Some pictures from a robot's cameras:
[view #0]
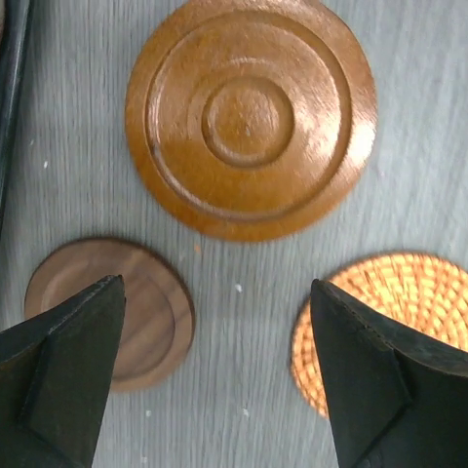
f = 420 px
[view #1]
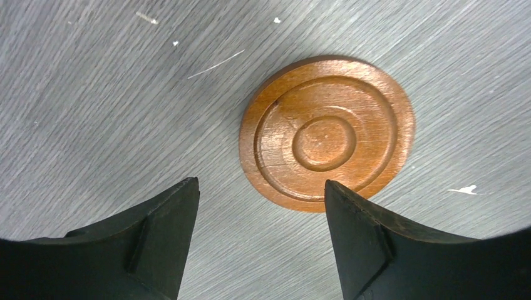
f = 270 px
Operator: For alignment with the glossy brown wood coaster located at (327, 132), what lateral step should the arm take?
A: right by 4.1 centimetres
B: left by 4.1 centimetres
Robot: A
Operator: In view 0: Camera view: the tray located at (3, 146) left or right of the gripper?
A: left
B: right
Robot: A
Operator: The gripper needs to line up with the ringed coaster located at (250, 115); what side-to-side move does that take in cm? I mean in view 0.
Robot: right by 1.5 centimetres
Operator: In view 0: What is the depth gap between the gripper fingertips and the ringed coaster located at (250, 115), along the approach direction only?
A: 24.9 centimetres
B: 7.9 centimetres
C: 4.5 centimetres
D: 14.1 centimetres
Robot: B
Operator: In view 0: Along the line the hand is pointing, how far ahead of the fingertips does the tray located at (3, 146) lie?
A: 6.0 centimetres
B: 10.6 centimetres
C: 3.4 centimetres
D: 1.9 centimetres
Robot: A
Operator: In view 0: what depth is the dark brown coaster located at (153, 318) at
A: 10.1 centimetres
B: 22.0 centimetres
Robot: B
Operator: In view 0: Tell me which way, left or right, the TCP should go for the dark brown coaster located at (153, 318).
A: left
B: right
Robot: A
